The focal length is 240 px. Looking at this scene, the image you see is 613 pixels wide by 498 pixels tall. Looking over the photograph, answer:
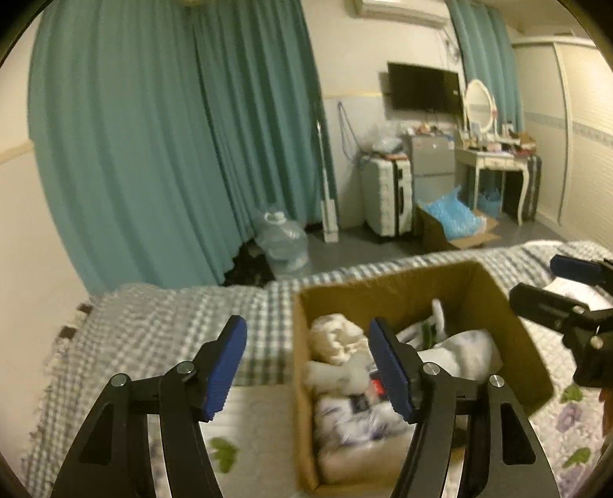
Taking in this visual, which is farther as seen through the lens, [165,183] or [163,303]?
[165,183]

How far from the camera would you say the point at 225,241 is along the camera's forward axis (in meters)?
1.745

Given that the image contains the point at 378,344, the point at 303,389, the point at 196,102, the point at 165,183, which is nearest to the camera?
the point at 378,344

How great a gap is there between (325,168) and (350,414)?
75.77 inches

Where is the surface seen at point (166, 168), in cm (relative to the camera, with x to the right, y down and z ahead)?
(-70.9, -41.5, 102.7)

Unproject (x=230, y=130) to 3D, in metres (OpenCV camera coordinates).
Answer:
(-0.614, -0.968, 1.716)

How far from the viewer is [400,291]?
242 millimetres

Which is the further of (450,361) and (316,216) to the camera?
(316,216)

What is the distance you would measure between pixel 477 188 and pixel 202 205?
2.077 m

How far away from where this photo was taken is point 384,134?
160.4 cm

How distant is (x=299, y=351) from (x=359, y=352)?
6.7cm

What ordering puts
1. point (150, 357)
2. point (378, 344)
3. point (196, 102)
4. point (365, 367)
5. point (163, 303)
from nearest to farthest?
point (378, 344)
point (365, 367)
point (150, 357)
point (163, 303)
point (196, 102)

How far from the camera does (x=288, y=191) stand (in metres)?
2.017

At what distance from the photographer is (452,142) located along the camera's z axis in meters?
1.450

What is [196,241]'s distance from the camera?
1.285 meters

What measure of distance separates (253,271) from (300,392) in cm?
156.1

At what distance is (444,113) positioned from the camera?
1609 millimetres

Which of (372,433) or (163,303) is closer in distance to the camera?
(372,433)

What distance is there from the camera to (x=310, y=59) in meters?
1.495

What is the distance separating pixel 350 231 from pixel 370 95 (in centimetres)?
118.9

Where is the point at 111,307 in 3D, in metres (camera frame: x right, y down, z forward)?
(-0.460, 0.131, 0.418)

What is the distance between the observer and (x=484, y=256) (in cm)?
37.1

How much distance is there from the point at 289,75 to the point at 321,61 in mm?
285
